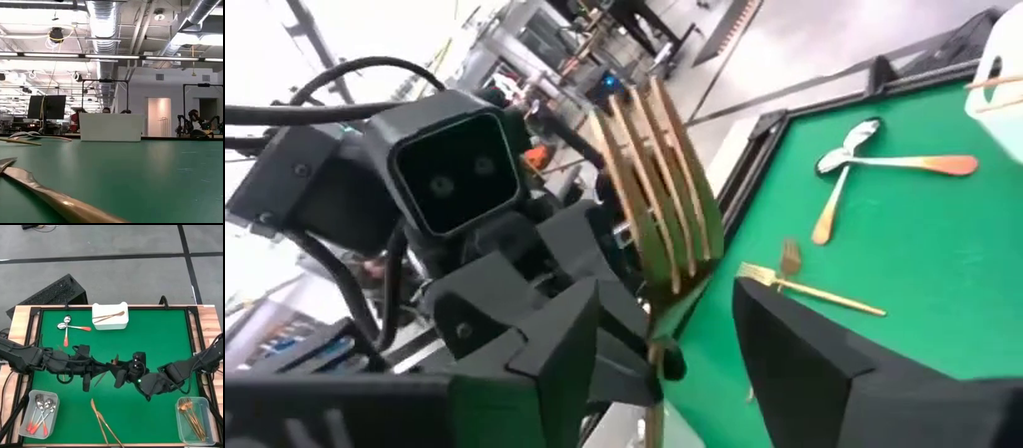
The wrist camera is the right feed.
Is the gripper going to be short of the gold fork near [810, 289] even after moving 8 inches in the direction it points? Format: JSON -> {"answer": true}
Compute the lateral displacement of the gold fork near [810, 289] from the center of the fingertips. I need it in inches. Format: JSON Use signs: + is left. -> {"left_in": -7.8}
